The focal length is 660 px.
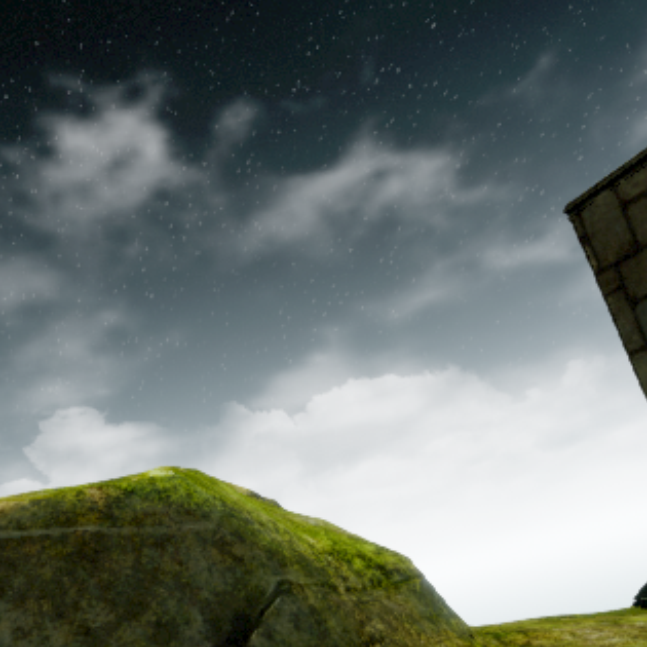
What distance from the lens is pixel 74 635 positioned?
171 centimetres

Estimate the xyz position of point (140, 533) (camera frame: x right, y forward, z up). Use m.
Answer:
(-0.58, 1.98, -0.67)

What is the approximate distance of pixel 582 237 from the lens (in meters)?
6.30

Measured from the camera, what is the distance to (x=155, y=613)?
71.6 inches

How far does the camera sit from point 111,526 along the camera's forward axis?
1957 millimetres

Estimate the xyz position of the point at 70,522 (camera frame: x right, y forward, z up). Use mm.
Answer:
(-788, 1934, -626)

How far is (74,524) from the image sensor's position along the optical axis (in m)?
1.93

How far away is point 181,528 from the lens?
2.04 metres

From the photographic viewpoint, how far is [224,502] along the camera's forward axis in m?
2.27

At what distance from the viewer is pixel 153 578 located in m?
1.89

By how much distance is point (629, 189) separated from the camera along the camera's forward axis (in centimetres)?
597

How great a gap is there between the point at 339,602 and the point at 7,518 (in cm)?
108

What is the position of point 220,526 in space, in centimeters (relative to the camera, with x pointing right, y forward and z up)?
(-35, 211, -69)
